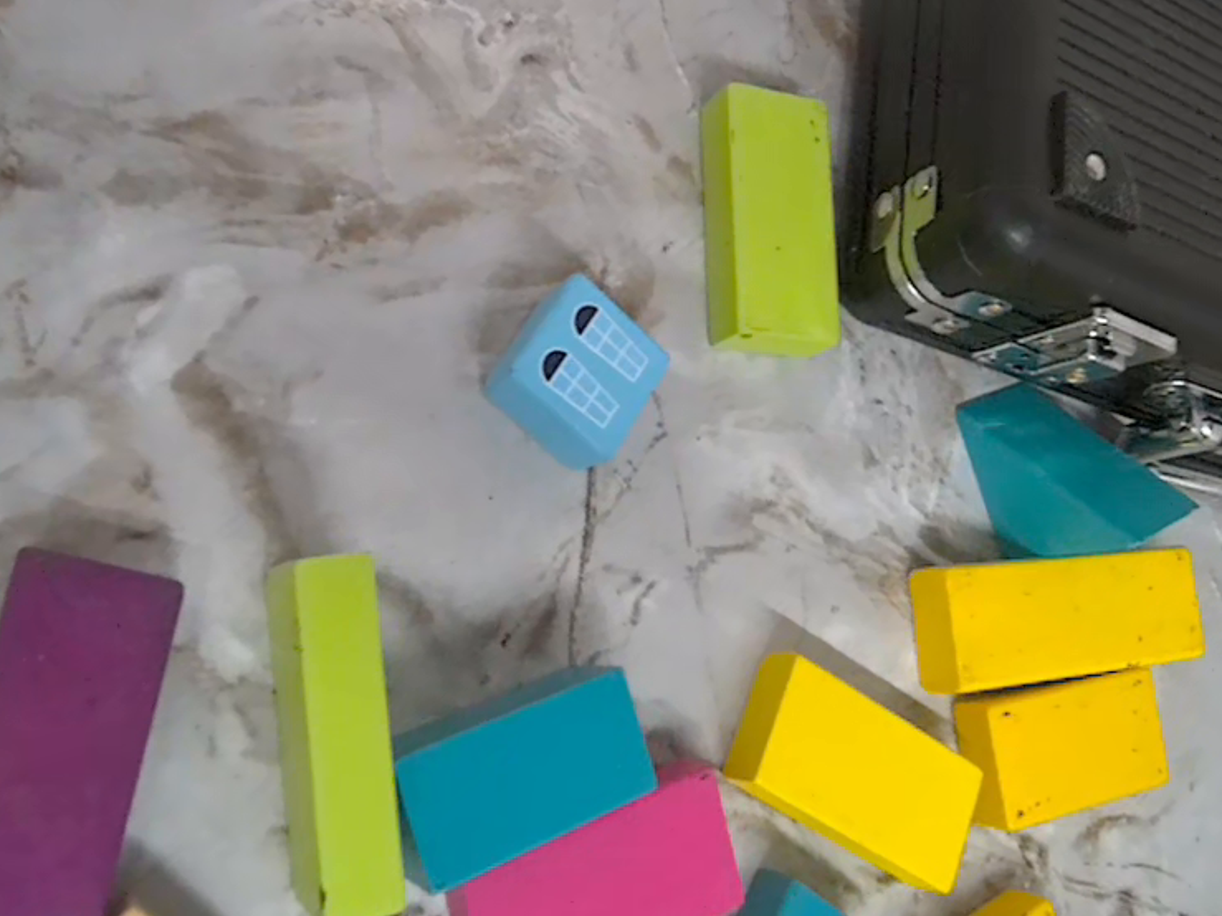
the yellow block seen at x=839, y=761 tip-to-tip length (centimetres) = 6
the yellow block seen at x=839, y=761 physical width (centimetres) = 3
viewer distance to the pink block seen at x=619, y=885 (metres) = 0.23
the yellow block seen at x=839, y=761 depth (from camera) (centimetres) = 26
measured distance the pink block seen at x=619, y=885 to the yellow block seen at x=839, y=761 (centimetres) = 6
